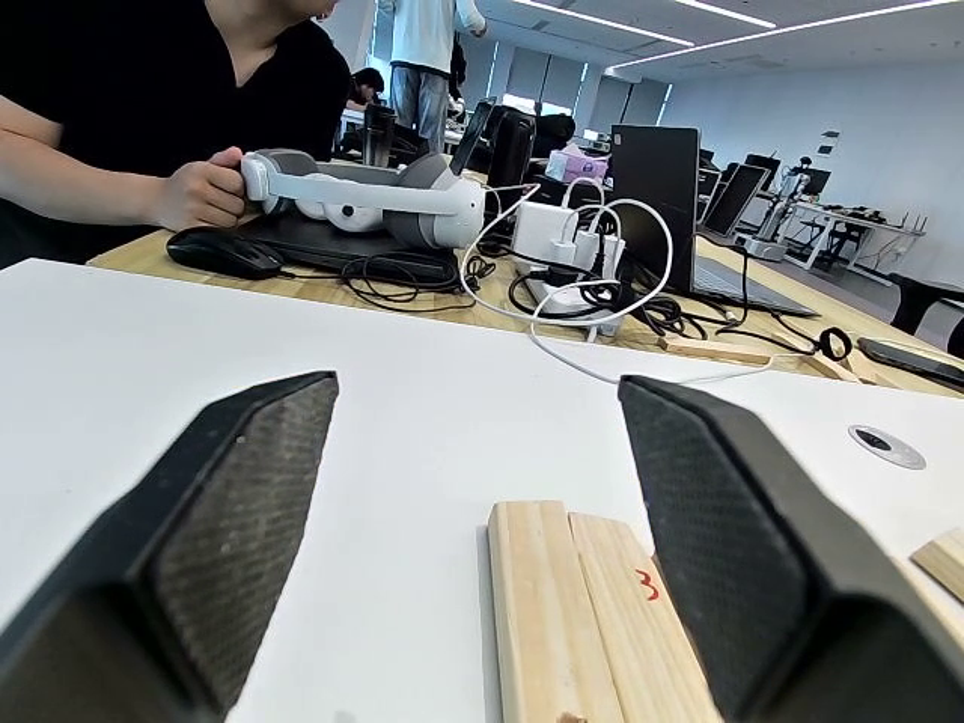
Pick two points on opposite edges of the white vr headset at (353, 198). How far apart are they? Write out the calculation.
Real span ≈ 27.9 cm
Edge pixels: (248, 195), (484, 202)
Apparent span = sqrt((484 - 248)^2 + (202 - 195)^2) = 236 px
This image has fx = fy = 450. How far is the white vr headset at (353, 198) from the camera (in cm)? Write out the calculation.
Distance = focal length * real span / apparent span = 450 * 27.9 / 236 = 53.2 cm
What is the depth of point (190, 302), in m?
0.403
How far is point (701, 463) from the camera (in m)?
0.066
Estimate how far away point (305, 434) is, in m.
0.082
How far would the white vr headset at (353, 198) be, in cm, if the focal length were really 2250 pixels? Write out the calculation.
Distance = focal length * real span / apparent span = 2250 * 27.9 / 236 = 266.0 cm
